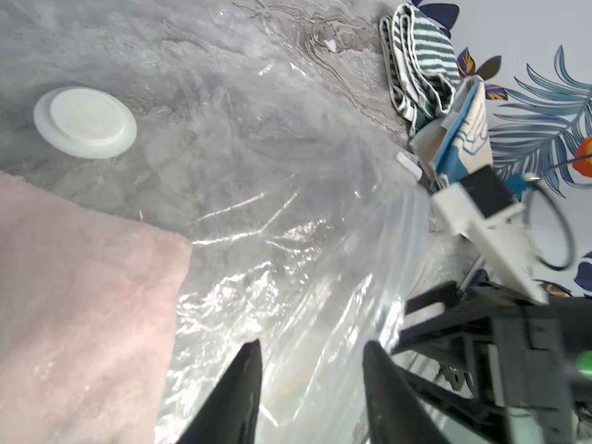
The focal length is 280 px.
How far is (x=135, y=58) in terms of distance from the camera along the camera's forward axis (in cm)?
23.5

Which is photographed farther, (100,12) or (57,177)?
(100,12)

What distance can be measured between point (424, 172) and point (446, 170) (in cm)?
5.2

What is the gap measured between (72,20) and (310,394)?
0.351m

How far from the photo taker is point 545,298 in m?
0.187

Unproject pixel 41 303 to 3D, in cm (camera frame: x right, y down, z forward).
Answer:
(-15.5, 4.6, 18.8)

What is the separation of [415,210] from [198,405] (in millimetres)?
349

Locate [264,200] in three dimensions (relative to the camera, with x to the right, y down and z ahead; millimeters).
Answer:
(-30, -20, 279)

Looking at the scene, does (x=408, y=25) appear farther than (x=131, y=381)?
Yes

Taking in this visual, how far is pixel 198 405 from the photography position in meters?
0.226

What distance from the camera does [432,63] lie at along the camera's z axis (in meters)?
0.445

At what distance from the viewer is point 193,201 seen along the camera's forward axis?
24.4 cm

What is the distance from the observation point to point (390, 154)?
0.402 m

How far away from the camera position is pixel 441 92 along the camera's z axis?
0.439 metres

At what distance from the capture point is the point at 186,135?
0.248 m

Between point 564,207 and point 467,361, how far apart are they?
547mm

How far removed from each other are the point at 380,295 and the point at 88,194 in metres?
0.302

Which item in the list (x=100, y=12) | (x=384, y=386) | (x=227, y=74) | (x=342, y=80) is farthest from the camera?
(x=342, y=80)

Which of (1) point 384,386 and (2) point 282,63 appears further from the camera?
(2) point 282,63

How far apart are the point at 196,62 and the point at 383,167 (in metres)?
0.261

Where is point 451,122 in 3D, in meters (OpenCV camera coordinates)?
(0.243, -0.145, 0.415)

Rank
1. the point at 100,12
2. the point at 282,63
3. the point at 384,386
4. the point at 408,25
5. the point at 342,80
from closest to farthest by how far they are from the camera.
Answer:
the point at 384,386 < the point at 100,12 < the point at 282,63 < the point at 342,80 < the point at 408,25

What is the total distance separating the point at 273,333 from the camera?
0.869 feet
